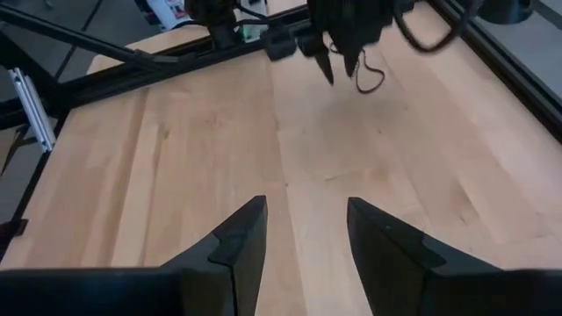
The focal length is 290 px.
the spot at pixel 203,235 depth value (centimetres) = 34.4
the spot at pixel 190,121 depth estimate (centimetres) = 47.0
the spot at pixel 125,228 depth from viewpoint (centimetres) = 37.8
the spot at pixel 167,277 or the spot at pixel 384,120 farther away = spot at pixel 384,120
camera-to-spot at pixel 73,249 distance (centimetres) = 38.0
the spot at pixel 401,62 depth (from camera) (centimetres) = 42.8
